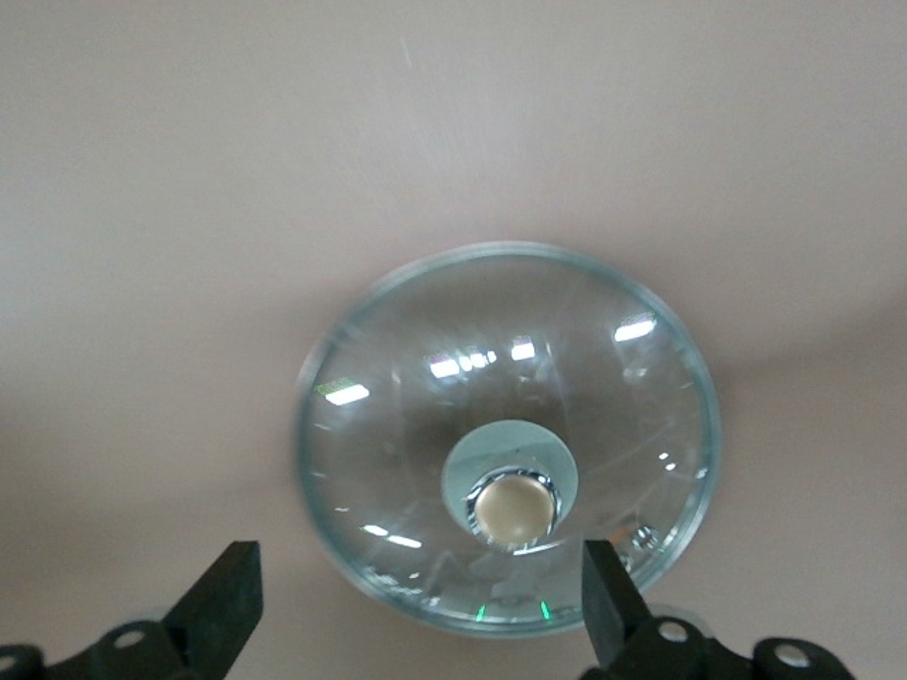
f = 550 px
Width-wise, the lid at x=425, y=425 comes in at 243 mm.
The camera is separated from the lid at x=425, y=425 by 312 mm.
